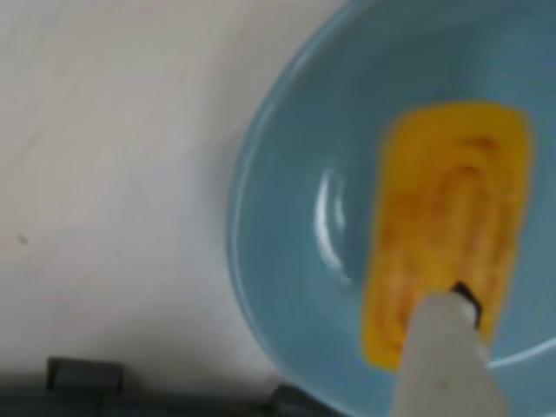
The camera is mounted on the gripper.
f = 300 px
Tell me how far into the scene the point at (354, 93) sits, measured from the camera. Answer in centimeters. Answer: around 12.8 cm
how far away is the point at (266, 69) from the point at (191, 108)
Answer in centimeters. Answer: around 3.6 cm
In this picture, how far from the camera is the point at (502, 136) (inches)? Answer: around 4.8 in
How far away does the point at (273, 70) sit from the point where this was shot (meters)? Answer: around 0.127 m
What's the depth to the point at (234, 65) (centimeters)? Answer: around 12.7 cm
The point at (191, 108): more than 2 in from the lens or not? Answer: yes
